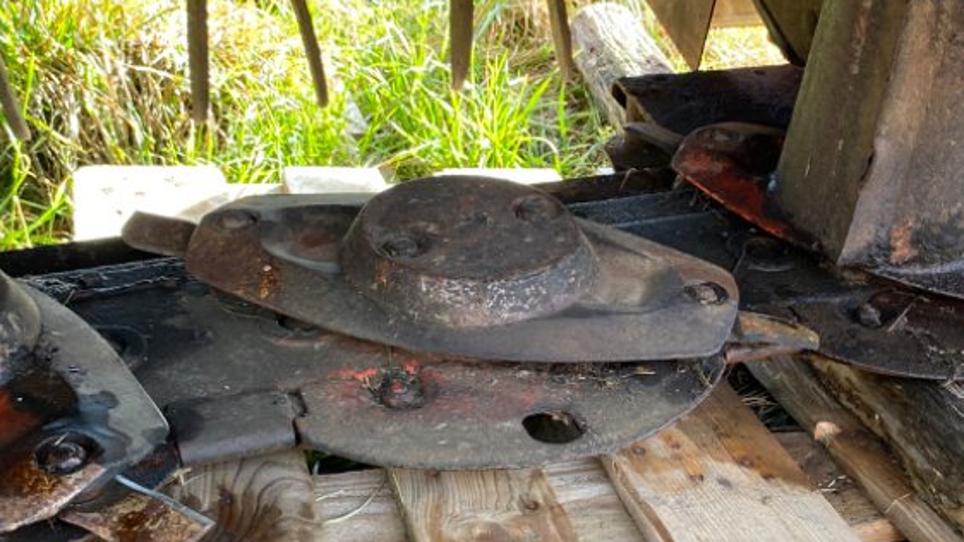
- Along whichever side is longest, how long is the metal bracket at pixel (463, 271)?
(A) 39 centimetres
(B) 66 centimetres
- A
- Give an estimate of the distance between the metal bracket at pixel (463, 271) and the curved metal tine at pixel (198, 2).
(A) 179 centimetres
(B) 43 centimetres
(C) 88 centimetres
- B
- Between the metal bracket at pixel (463, 271) and the curved metal tine at pixel (198, 2), which is nearer the lens?
(A) the curved metal tine
(B) the metal bracket
- B
